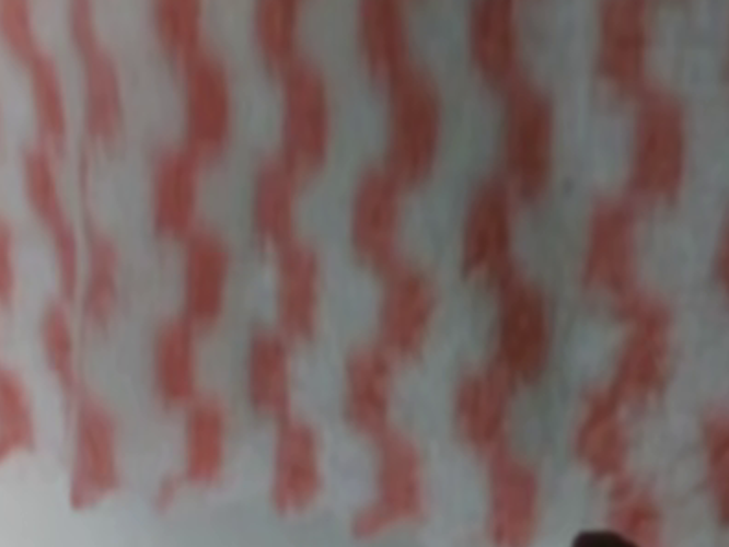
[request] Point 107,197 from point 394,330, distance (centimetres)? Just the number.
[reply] 4.6
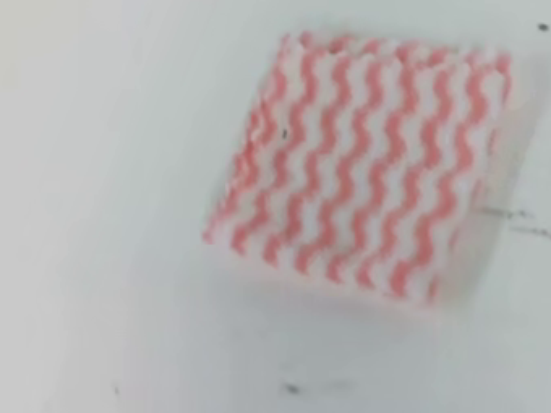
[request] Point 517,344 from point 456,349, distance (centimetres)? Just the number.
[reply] 2.2
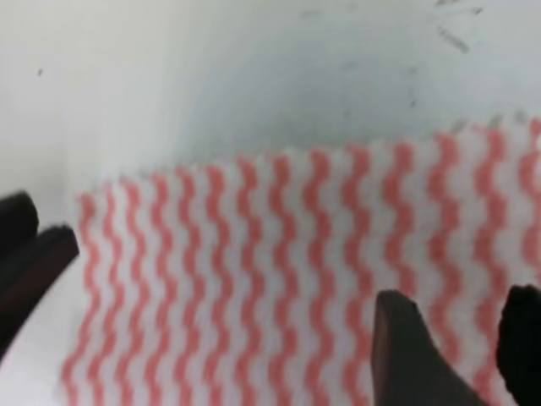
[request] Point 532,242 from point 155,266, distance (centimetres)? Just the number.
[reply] 14.9
